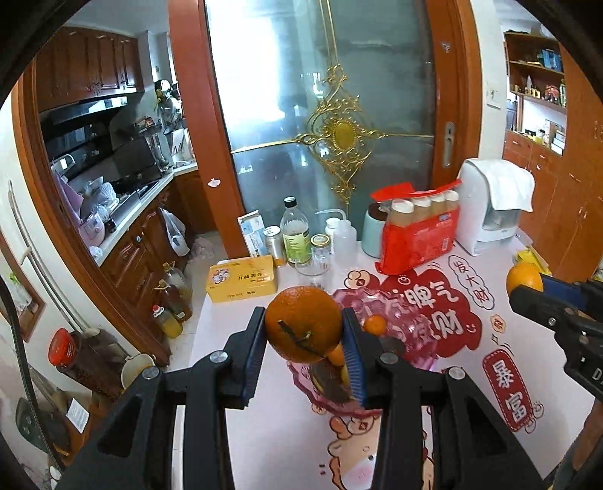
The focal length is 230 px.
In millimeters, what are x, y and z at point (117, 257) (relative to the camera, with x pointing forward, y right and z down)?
(1006, -1022, 11)

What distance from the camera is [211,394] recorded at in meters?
0.059

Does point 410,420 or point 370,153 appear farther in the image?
point 370,153

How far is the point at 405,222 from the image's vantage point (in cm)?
49.6

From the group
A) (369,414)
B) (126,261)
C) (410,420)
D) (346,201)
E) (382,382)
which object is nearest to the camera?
(410,420)

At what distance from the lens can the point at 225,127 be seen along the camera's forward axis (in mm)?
509

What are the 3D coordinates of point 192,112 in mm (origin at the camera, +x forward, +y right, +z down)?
(444, -264, -352)

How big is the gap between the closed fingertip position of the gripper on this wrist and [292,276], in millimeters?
508

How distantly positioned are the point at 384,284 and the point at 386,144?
393 millimetres

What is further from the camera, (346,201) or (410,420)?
(346,201)

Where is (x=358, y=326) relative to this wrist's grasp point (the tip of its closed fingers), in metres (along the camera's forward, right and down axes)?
(-0.030, 0.027, -0.002)

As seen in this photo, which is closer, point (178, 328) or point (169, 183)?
point (178, 328)

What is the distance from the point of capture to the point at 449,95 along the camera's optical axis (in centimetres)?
45.5

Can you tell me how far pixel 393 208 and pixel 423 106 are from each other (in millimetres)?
358

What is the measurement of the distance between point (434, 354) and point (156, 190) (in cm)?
189.3

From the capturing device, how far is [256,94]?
0.472 m

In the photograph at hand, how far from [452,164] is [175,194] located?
2.028 m

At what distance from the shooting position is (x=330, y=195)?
2.200 ft

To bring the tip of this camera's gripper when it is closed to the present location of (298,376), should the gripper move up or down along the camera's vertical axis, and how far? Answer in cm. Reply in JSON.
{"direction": "down", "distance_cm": 16.6}

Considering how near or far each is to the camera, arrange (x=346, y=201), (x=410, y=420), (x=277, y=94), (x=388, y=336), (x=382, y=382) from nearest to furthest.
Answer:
1. (x=410, y=420)
2. (x=382, y=382)
3. (x=388, y=336)
4. (x=277, y=94)
5. (x=346, y=201)

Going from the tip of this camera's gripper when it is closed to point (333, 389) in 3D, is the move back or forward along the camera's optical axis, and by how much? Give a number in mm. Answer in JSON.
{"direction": "forward", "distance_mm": 198}

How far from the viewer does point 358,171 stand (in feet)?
2.035

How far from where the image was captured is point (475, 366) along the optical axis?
34.6 cm

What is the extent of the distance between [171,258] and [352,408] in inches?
67.20

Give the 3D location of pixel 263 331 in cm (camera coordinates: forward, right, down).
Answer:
(10.6, -1.7, 3.6)

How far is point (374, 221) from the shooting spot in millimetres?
590

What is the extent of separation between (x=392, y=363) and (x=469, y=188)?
68.6 centimetres
